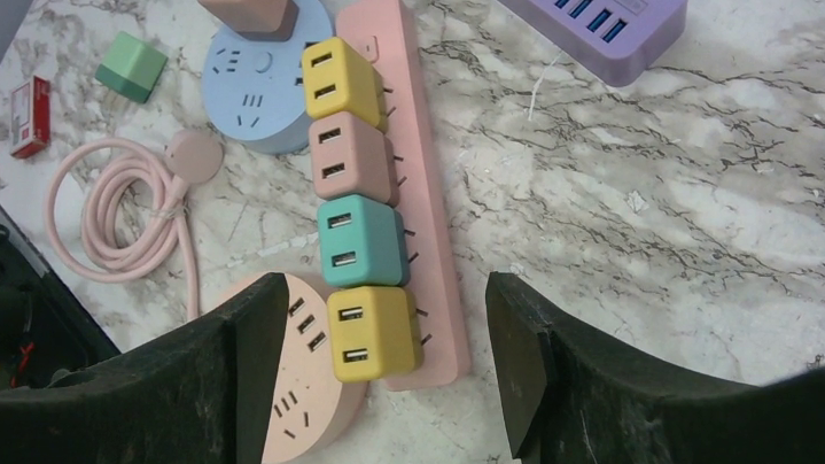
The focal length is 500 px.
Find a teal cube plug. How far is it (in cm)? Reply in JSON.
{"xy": [129, 71], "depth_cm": 38.9}
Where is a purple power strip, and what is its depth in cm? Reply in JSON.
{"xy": [605, 0], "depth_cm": 23.9}
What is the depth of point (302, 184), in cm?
33.2
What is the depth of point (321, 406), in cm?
26.5
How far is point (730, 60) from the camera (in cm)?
24.0
